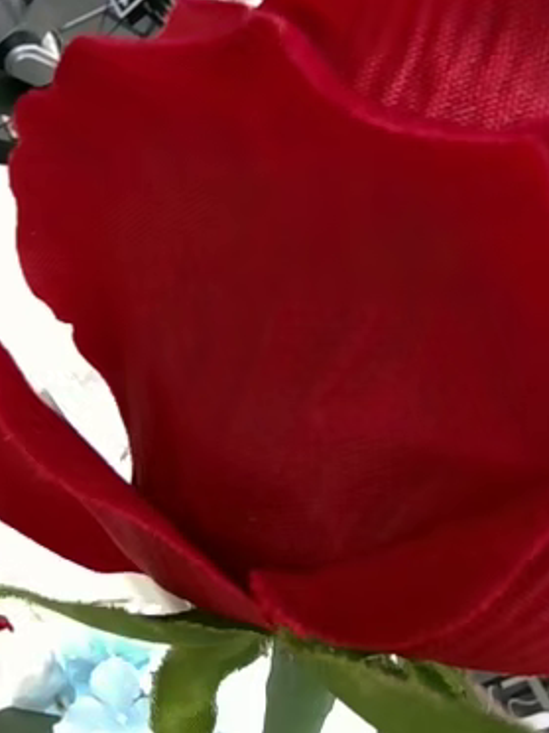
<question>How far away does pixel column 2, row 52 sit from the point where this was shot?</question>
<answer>224.5 centimeters</answer>
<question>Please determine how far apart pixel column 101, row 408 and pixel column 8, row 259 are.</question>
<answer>16.8 centimeters</answer>
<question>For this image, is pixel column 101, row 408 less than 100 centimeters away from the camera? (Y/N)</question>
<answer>Y</answer>
